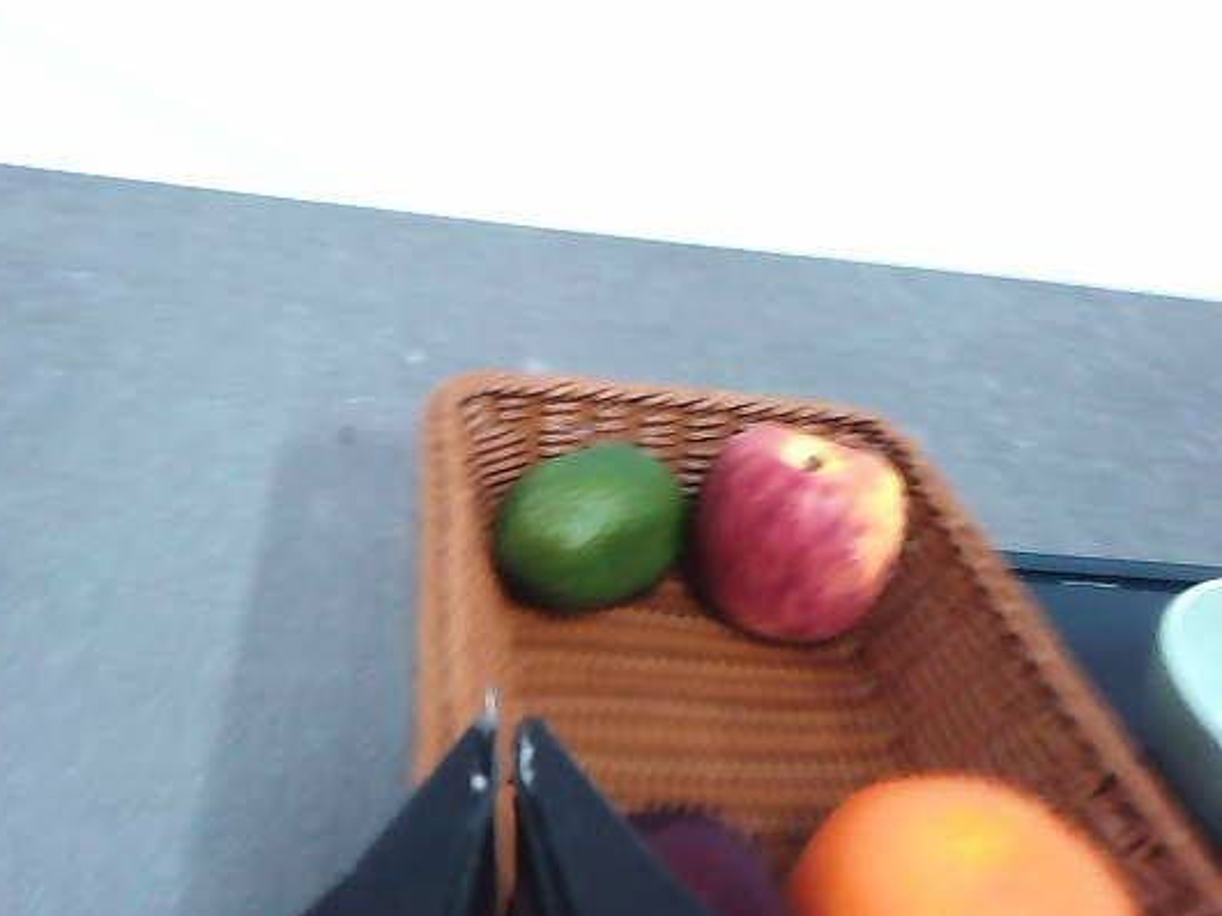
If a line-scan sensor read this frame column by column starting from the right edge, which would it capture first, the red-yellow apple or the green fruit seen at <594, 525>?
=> the red-yellow apple
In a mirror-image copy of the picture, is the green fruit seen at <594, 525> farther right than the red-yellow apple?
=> yes
